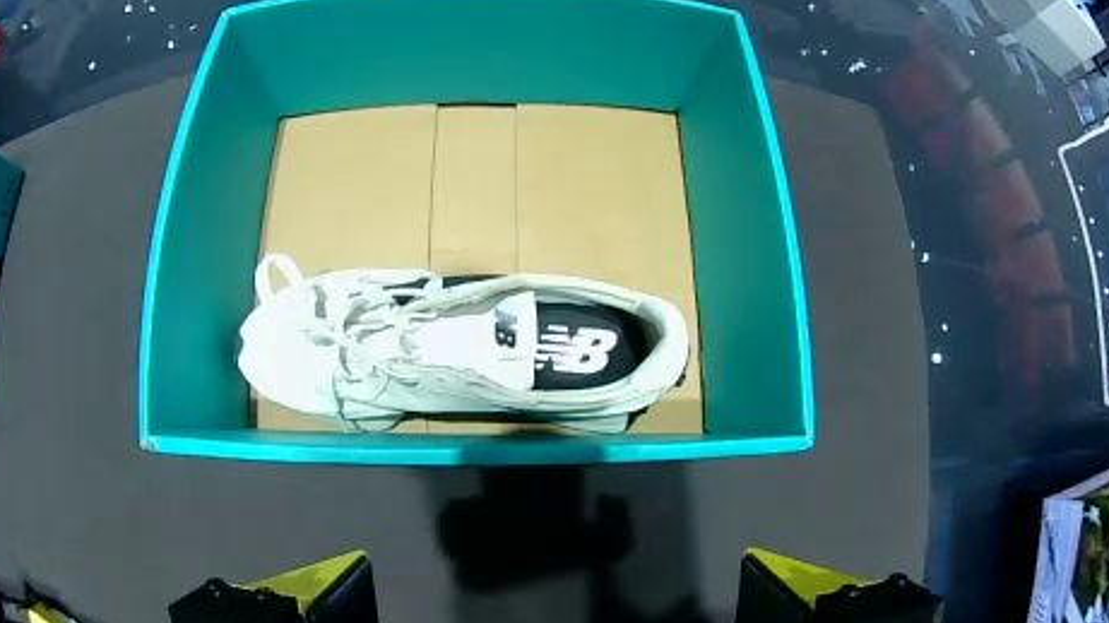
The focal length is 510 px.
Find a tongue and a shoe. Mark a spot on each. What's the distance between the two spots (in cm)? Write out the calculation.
Tongue: at (489, 340), depth ≈ 27.0 cm
Shoe: at (357, 347), depth ≈ 26.5 cm
Offset in the image plane ≈ 7.4 cm
Depth offset = 27.0 - 26.5 = 0.5 cm
Distance = sqrt(offset in the image plane^2 + depth offset^2) = sqrt(7.4^2 + 0.5^2) = 7.4 cm
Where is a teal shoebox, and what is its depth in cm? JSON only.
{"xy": [410, 42], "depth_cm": 30.2}
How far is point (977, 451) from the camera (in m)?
0.441
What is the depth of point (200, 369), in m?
0.268
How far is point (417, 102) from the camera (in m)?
0.372
